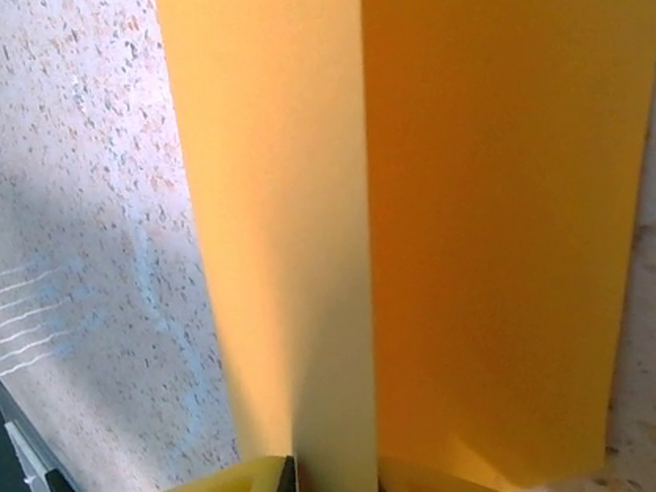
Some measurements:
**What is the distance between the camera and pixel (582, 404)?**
I'd estimate 3.2 inches.

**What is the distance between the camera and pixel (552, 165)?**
I'd estimate 2.7 inches.

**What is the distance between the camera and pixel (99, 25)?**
I'd estimate 6.2 inches.

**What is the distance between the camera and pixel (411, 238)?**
I'd estimate 2.9 inches.

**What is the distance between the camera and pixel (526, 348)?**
I'd estimate 3.1 inches.

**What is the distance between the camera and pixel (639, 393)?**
I'd estimate 3.0 inches.

